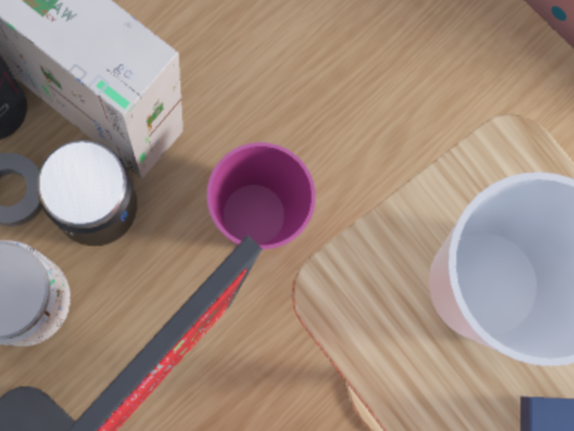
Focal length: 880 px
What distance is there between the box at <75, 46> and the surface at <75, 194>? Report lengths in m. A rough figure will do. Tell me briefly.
About 0.13 m.
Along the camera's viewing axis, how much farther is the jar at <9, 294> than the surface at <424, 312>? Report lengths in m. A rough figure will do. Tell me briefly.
0.17 m more distance.
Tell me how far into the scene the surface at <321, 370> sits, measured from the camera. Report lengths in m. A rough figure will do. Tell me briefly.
Maybe 0.74 m.
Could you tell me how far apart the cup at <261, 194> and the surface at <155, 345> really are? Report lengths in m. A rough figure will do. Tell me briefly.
Around 0.44 m.
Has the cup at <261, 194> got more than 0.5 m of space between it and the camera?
yep
